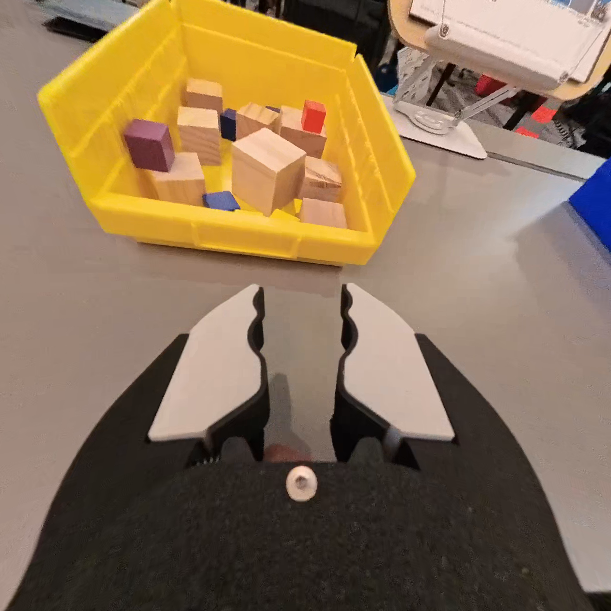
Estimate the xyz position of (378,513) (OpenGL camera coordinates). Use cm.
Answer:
(1.3, -3.7, -4.5)

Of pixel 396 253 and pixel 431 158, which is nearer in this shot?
pixel 396 253

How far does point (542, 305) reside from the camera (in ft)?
0.946

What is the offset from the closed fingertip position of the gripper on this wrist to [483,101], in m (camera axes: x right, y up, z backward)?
(0.324, 0.361, -0.322)

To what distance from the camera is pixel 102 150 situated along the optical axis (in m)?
0.170

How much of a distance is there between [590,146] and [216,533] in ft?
12.253

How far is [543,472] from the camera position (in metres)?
0.187

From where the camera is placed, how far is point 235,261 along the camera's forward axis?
0.229 m

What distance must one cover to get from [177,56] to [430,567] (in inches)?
16.95

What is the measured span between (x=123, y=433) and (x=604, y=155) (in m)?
3.881

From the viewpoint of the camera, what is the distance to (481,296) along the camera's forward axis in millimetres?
275

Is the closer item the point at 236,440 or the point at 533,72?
the point at 236,440

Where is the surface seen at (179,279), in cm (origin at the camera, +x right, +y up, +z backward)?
(-10.2, 2.1, -20.7)

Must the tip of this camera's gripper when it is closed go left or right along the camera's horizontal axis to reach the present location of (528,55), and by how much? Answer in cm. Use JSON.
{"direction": "right", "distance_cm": 30.7}

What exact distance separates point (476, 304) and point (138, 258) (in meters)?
0.322

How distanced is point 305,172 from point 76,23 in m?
0.477

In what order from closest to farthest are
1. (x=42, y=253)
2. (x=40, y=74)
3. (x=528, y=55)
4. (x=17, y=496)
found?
(x=17, y=496) → (x=42, y=253) → (x=40, y=74) → (x=528, y=55)

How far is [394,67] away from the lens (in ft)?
6.327

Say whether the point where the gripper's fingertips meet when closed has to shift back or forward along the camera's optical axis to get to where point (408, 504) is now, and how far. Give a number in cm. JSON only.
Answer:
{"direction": "back", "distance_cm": 9.7}

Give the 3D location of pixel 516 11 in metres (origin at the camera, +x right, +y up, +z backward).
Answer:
(0.274, 0.382, -0.333)

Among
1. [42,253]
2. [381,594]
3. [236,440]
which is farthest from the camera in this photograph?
[42,253]

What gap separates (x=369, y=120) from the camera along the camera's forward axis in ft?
0.795

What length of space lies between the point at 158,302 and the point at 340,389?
17.2 cm

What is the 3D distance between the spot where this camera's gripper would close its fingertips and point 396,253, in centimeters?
17.9

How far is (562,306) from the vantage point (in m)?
0.296

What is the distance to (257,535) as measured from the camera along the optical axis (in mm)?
43
